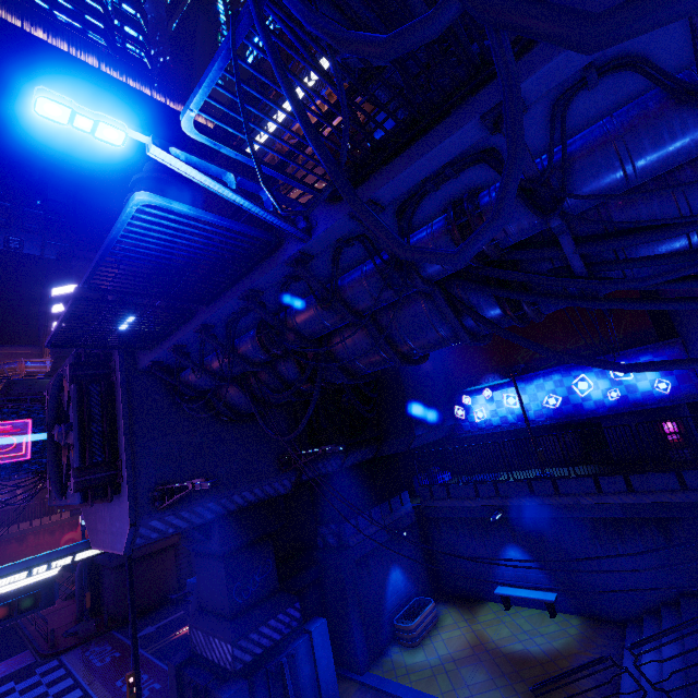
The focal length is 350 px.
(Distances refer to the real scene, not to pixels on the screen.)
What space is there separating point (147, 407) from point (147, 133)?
8509mm

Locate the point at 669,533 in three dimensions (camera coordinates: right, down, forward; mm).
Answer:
(11264, 6505, 12281)

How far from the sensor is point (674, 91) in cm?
323

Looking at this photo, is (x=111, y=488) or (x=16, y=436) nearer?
(x=111, y=488)

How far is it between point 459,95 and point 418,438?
18976 mm

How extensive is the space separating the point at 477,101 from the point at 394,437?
18010 mm

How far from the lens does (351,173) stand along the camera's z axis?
4949 mm

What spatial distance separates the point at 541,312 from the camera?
5836 mm

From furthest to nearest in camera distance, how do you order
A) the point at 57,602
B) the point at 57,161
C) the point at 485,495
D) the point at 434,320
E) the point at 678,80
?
the point at 57,161 → the point at 57,602 → the point at 485,495 → the point at 434,320 → the point at 678,80

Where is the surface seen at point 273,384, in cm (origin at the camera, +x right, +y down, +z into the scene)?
(-209, 98, 961)

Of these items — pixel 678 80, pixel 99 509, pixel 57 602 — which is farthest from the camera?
pixel 57 602

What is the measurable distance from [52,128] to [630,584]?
307 feet

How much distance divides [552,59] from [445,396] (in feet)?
73.4

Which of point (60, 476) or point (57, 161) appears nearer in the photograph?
point (60, 476)

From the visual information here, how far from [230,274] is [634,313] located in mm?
21189

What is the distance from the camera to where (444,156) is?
427 centimetres

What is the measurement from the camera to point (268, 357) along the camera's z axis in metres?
8.47

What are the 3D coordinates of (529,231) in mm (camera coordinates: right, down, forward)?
(2449, -1590, 4734)

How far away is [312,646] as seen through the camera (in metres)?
12.1

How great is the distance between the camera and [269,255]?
6.17 meters

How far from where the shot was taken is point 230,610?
11.4 metres

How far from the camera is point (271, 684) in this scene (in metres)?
10.8

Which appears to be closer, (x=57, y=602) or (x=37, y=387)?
(x=37, y=387)
